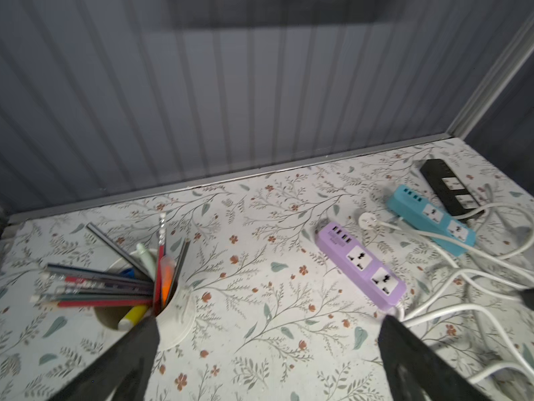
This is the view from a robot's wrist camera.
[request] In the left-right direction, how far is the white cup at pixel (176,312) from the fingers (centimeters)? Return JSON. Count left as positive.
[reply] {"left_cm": 11.0}
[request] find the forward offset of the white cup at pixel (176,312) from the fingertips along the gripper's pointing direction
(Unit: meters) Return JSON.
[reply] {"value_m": 0.122}
